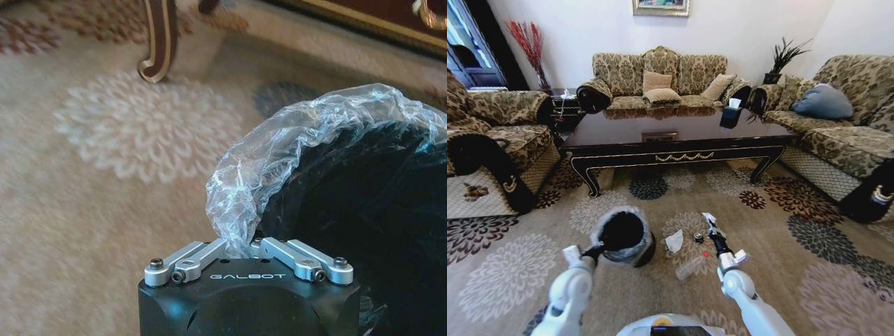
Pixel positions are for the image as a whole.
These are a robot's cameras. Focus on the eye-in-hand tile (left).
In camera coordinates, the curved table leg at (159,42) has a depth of 717 millimetres.
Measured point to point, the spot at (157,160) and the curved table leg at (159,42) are 336 millimetres apart.
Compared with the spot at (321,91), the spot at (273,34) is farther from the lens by 303 millimetres.
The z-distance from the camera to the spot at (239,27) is 1287 millimetres.
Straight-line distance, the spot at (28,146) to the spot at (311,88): 905 millimetres.
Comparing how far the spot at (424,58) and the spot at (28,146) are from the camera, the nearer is the spot at (28,146).
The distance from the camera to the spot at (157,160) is 601 millimetres.
